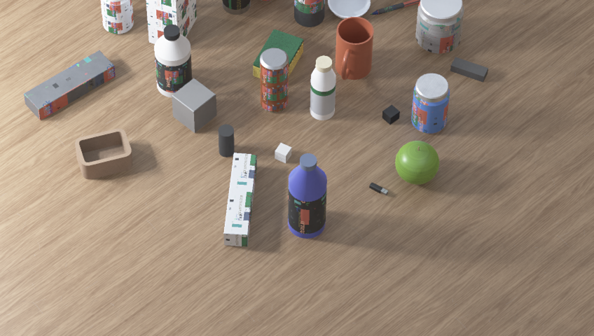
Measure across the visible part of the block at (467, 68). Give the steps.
Actual size ≈ 7.0 cm
Edges: (451, 63), (486, 75)
Size in pixels = √((486 - 451)² + (75 - 63)²) = 37 px
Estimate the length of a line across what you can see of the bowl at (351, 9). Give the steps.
Actual size ≈ 7.3 cm
Edges: (330, 9), (368, 9)
Size in pixels = 368 - 330 = 38 px
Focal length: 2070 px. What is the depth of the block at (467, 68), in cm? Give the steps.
Depth = focal length · actual size / size in pixels = 2070 · 7.0 / 37 = 391.6 cm
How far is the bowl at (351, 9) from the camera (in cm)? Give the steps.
Depth = focal length · actual size / size in pixels = 2070 · 7.3 / 38 = 397.7 cm
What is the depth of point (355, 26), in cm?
395.8
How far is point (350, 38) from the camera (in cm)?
398.6
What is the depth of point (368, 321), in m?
3.647
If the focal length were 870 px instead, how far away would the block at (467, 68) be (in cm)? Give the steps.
Depth = focal length · actual size / size in pixels = 870 · 7.0 / 37 = 164.6 cm
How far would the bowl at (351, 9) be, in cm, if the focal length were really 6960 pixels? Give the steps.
Depth = focal length · actual size / size in pixels = 6960 · 7.3 / 38 = 1337.1 cm
